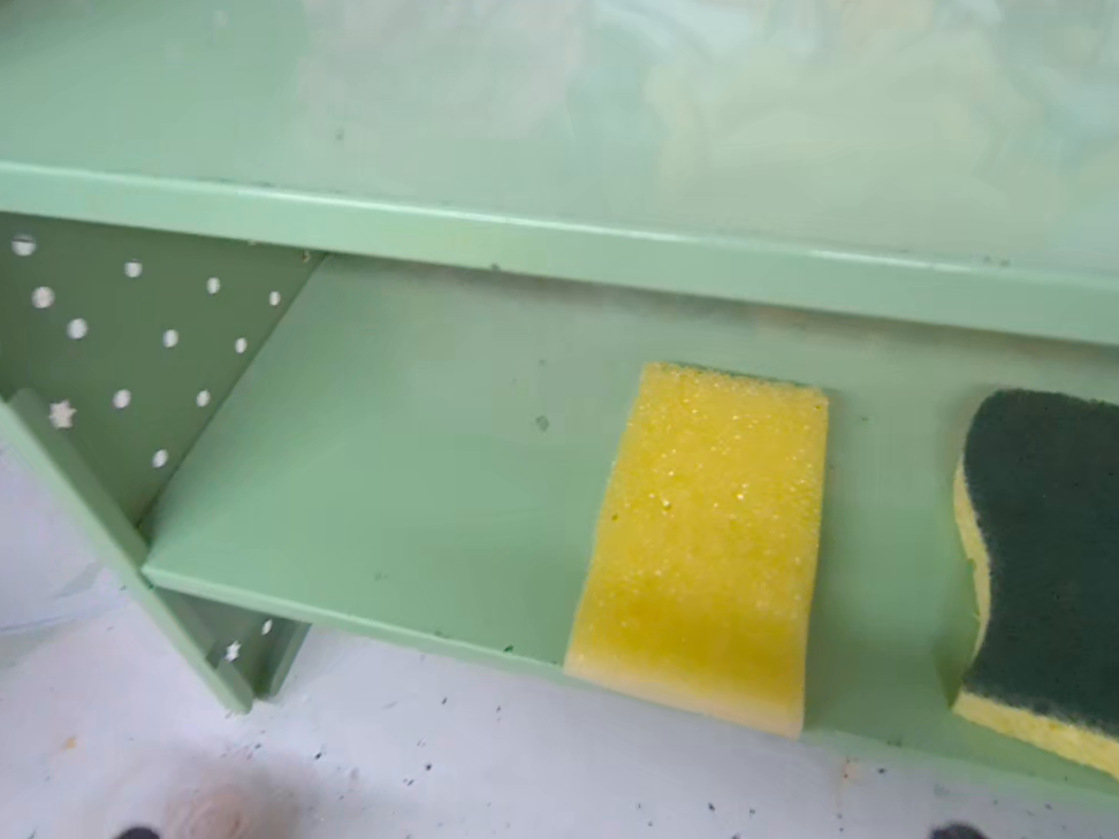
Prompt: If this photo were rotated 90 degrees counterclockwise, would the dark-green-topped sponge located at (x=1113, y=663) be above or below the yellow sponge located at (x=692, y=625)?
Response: above

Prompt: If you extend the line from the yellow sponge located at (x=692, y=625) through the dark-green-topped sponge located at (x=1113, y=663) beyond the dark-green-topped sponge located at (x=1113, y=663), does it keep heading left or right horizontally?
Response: right

